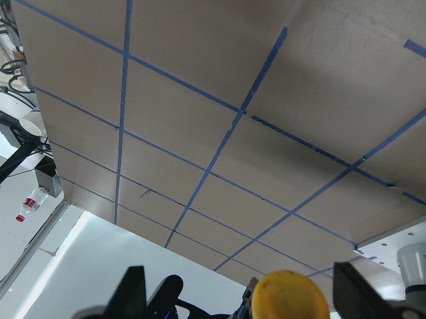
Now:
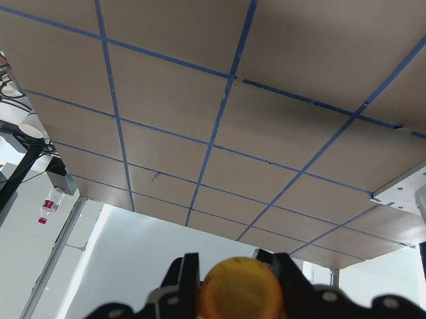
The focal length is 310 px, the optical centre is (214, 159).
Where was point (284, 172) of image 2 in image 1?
[274, 210]
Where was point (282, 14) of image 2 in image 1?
[300, 64]
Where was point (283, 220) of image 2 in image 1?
[264, 257]
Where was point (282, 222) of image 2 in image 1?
[263, 259]
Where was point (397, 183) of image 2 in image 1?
[382, 238]
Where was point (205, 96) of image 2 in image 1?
[212, 125]
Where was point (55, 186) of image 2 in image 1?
[40, 185]
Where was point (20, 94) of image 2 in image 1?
[29, 90]
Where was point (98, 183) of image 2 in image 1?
[86, 189]
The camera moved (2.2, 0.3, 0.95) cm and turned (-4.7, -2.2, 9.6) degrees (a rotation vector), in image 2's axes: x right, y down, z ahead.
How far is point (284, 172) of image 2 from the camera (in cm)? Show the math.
Same point in image 1: (274, 210)
Lens distortion: small
Without the rotation = (274, 210) rotated by (4.7, 2.2, -9.6) degrees = (291, 173)
Parallax in x = 291 - 284 = 7 px, too small to triangulate
Estimated depth ≈ 79.9 cm
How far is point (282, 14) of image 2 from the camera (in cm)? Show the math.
Same point in image 1: (300, 64)
Lens distortion: small
Without the rotation = (300, 64) rotated by (4.7, 2.2, -9.6) degrees = (296, 20)
Parallax in x = 296 - 282 = 14 px
Pixels from centre = 296 - 214 = 82 px
Depth = (focal length * move right - pixels from centre * move ahead) / parallax = (310 * 2.2 - 82 * 0.95) / 14 = (682 - 77.9) / 14 = 604.1 / 14 = 43.1 cm
